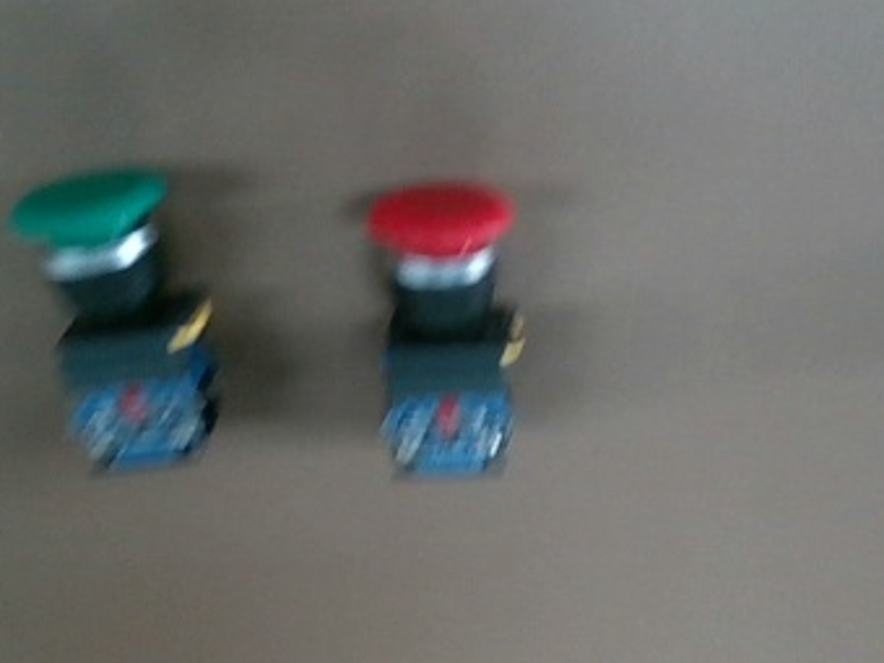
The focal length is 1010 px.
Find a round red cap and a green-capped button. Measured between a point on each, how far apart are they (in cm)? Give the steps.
Round red cap: at (435, 217), depth ≈ 26.8 cm
Green-capped button: at (89, 209), depth ≈ 25.8 cm
Gap across the image ≈ 8.8 cm
Depth gap = 26.8 − 25.8 = 1.0 cm
Straight-line distance = √(gap across the image² + depth gap²) = √(8.8² + 1.0²) = 8.9 cm
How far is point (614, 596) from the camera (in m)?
0.345
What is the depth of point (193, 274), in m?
0.294
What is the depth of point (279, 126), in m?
0.278
